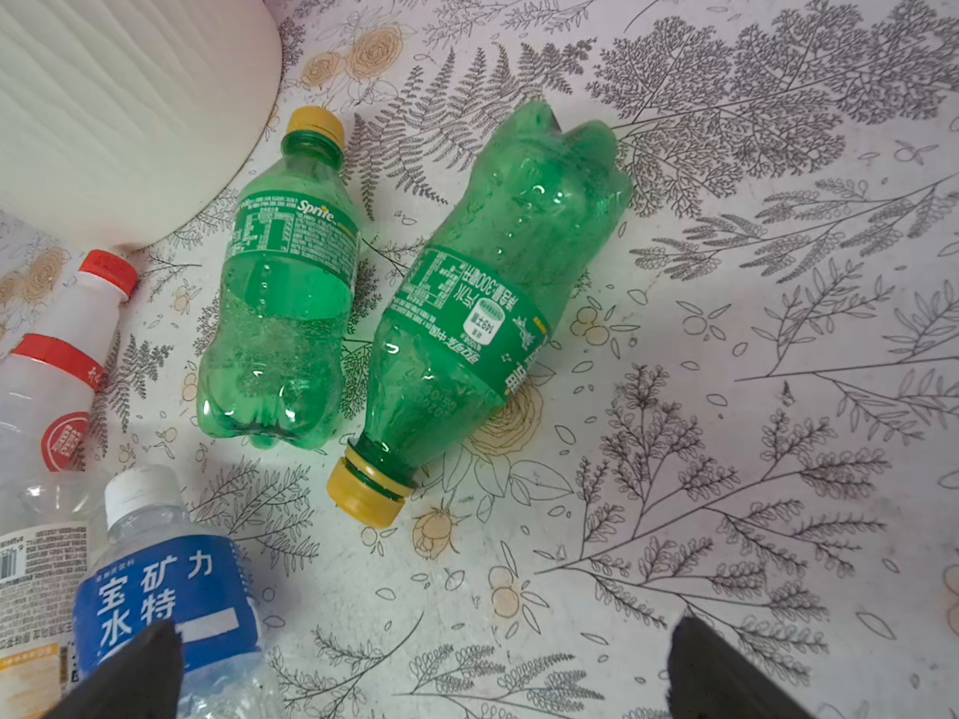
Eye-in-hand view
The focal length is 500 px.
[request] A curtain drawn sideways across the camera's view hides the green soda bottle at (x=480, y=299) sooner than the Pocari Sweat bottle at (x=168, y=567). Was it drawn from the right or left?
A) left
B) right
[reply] B)
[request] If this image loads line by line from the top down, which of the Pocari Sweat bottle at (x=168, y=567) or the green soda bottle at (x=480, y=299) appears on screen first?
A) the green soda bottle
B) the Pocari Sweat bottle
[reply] A)
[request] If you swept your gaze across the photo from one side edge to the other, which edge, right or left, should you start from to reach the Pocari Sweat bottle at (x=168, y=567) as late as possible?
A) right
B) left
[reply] A)
